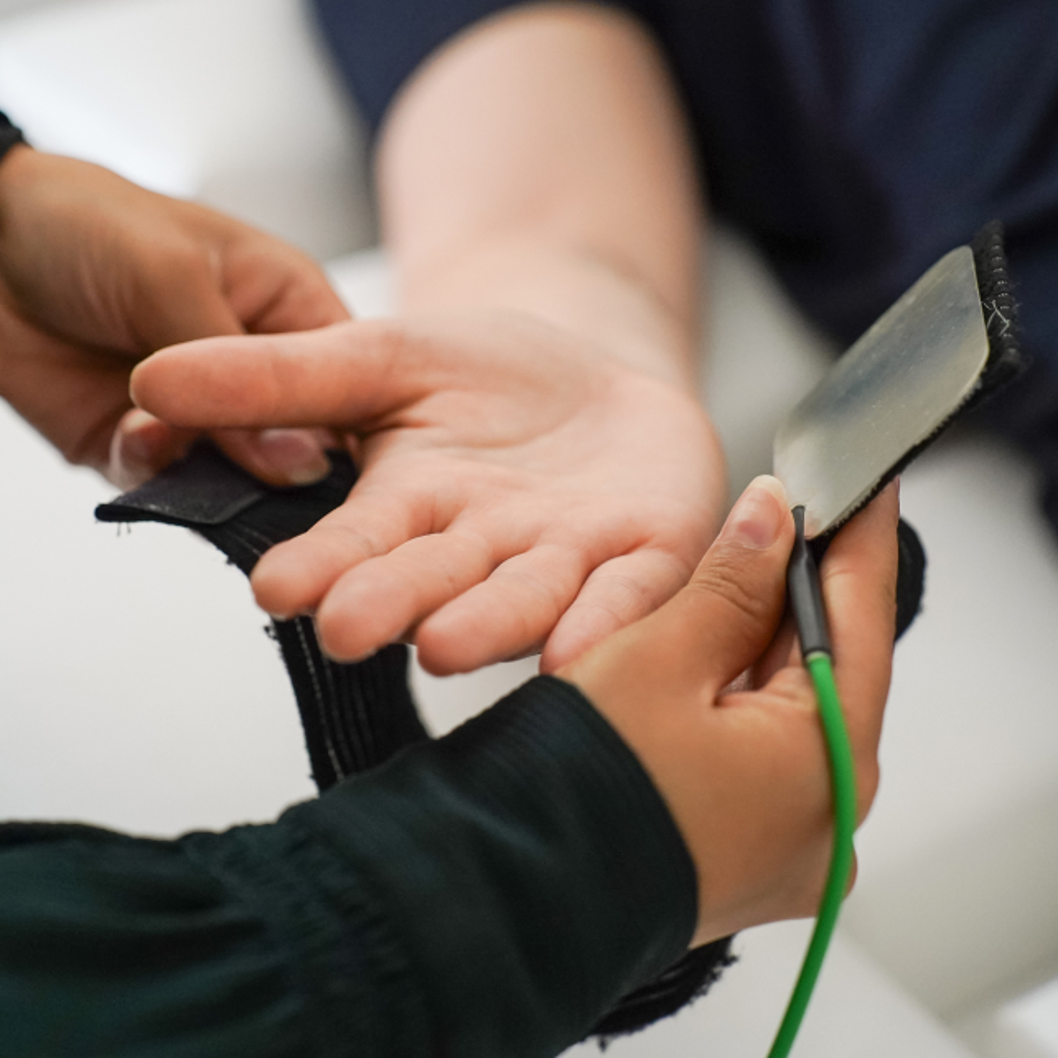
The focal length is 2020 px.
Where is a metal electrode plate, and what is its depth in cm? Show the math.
Position in the image: (885, 396)
Opposite edges: (800, 501), (974, 261)
Size in pixels = sqrt((974 - 800)^2 + (501 - 261)^2) = 296 px
True size: about 6.5 cm
Distance from the camera = focal length * true size / size in pixels = 2020 * 6.5 / 296 = 44.4 cm
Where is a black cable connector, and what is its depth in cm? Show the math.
Position in the image: (806, 595)
Opposite edges: (793, 510), (816, 651)
Size in pixels = sqrt((816 - 793)^2 + (651 - 510)^2) = 143 px
True size: about 3.0 cm
Distance from the camera = focal length * true size / size in pixels = 2020 * 3.0 / 143 = 42.4 cm
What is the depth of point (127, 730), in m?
0.555
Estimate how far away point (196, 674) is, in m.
0.570
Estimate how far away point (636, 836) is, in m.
0.390
